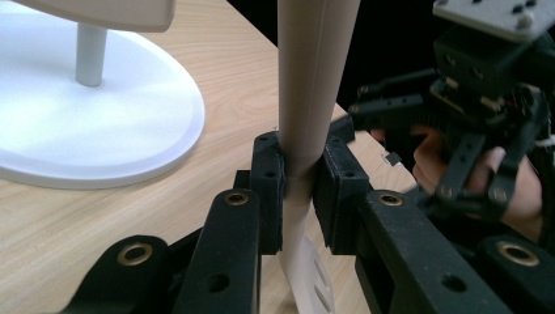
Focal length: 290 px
distant one of the spot at pixel (505, 58), the pale handle near (308, 98) = spot at pixel (505, 58)
closer: the spot at pixel (299, 169) or the spot at pixel (495, 164) = spot at pixel (299, 169)
